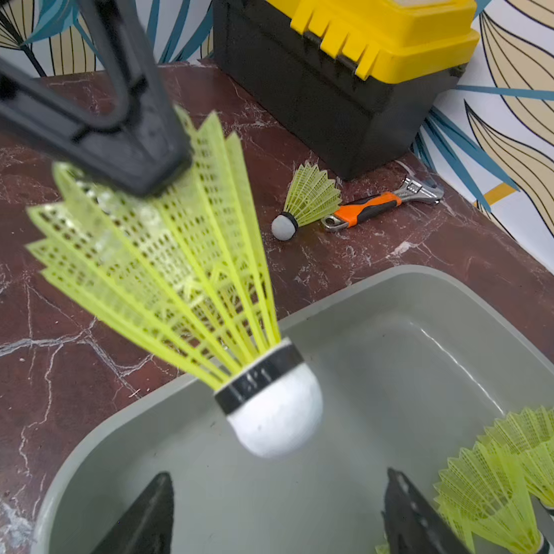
The neon yellow-green shuttlecock at 528,433 closer than 50 centimetres to the fingertips?
[A] Yes [B] No
A

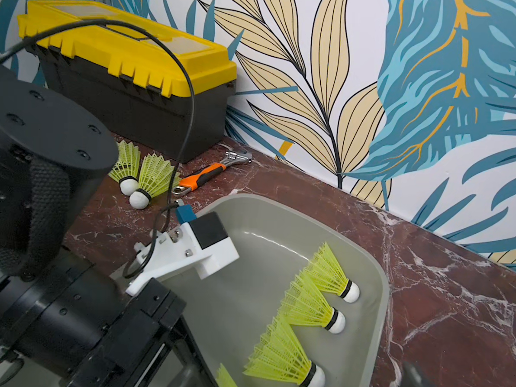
The neon yellow-green shuttlecock at 306,309 closer than 10 centimetres to the fingertips?
[A] No [B] Yes
A

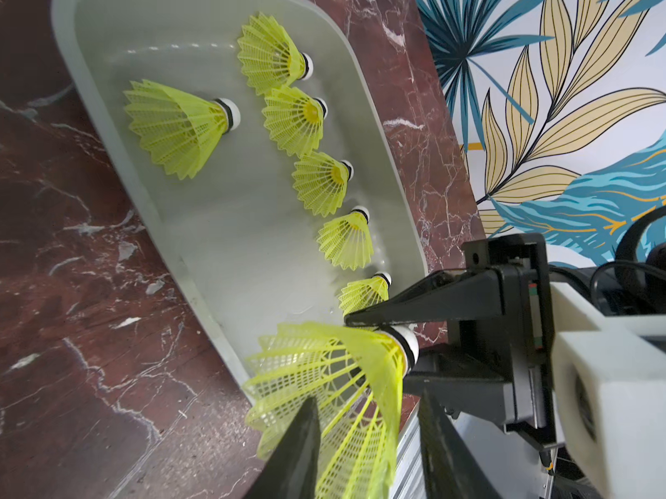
The stray shuttlecock at 321,175 closer than 40 centimetres to the fingertips?
[A] No [B] Yes
B

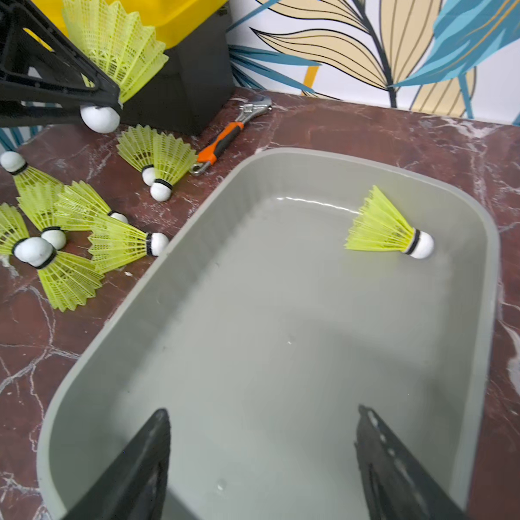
The neon yellow-green shuttlecock at 108,33 closer than 20 centimetres to the fingertips?
[A] No [B] Yes
A

